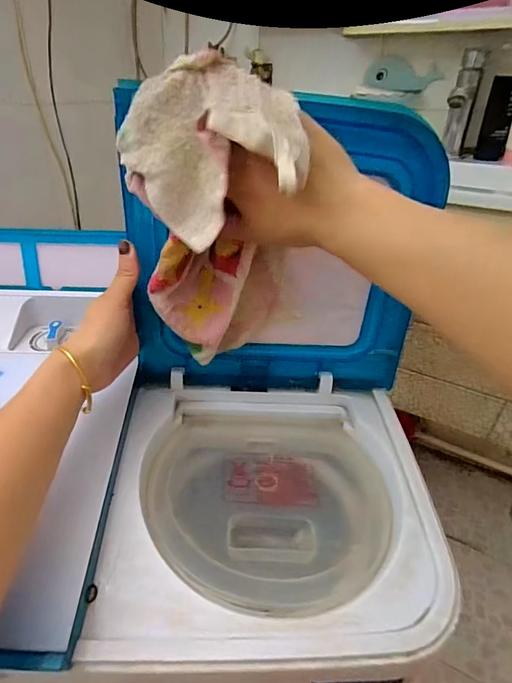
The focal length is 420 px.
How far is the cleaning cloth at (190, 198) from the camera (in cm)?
34.0
